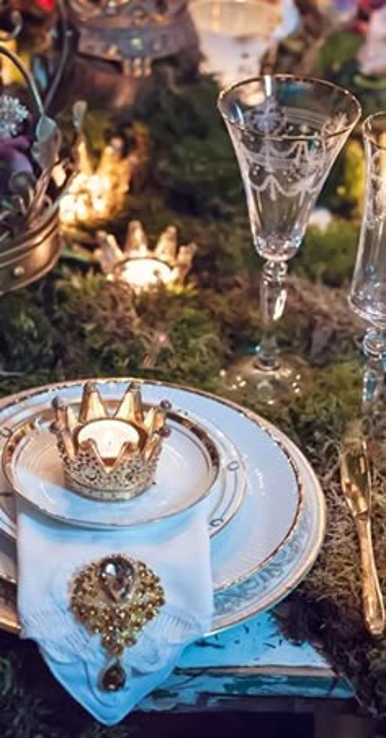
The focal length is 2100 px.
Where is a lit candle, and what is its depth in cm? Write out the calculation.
Pixel: (108, 436)
Opposite edges: (79, 434), (138, 439)
Size in the image = √((138 - 79)² + (439 - 434)²) = 59 px
True size ≈ 3.6 cm
Depth = focal length × true size / size in the image = 2100 × 3.6 / 59 = 128.1 cm
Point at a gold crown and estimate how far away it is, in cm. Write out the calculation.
Pixel: (110, 444)
Opposite edges: (56, 437), (161, 449)
Size in the image = √((161 - 56)² + (449 - 437)²) = 106 px
True size ≈ 6.4 cm
Depth = focal length × true size / size in the image = 2100 × 6.4 / 106 = 126.8 cm
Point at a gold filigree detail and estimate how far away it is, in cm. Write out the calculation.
Pixel: (116, 606)
Opposite edges: (112, 691), (120, 553)
Size in the image = √((120 - 112)² + (691 - 553)²) = 138 px
True size ≈ 7.9 cm
Depth = focal length × true size / size in the image = 2100 × 7.9 / 138 = 120.2 cm
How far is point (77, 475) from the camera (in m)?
1.244
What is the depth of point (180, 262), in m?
1.565
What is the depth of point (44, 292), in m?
1.531
